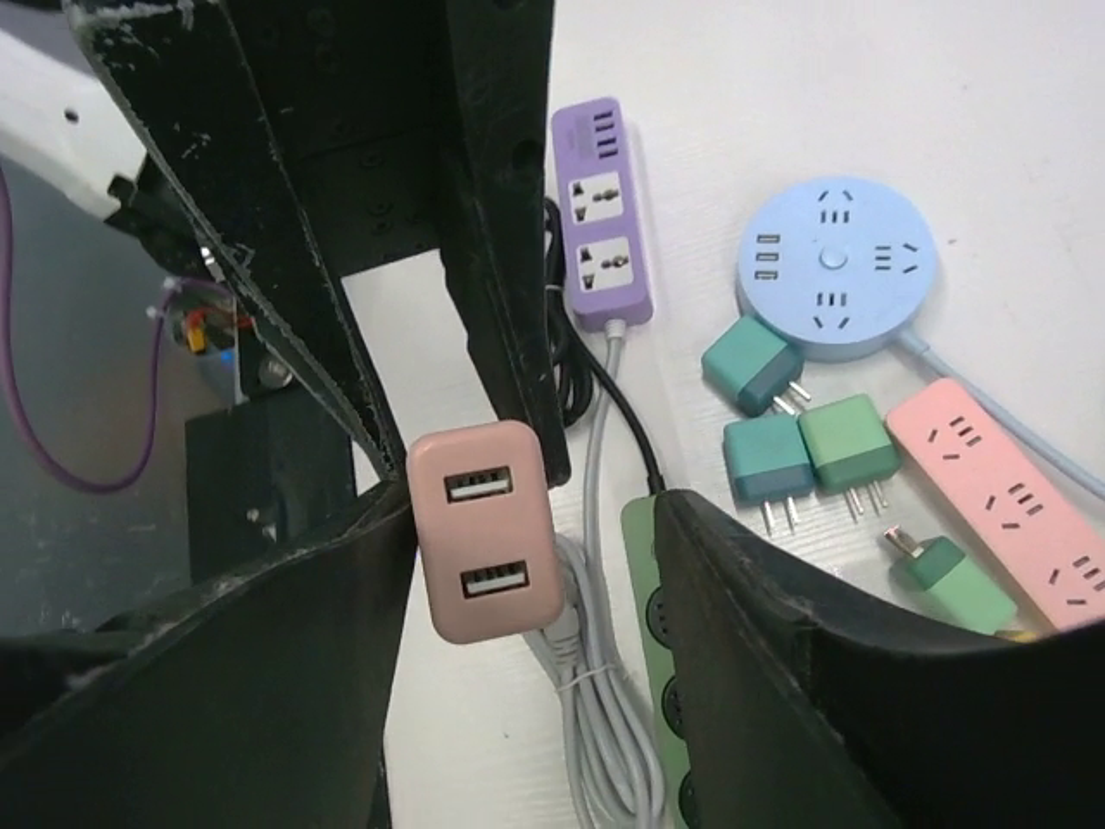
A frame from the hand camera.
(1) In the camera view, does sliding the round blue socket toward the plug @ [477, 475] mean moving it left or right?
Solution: left
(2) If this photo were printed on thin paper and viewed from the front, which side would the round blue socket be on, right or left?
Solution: right
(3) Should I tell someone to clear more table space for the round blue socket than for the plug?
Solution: yes
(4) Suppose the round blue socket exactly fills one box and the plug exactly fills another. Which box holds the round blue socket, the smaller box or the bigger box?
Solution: the bigger box
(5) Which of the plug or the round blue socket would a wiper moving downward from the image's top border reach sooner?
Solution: the round blue socket
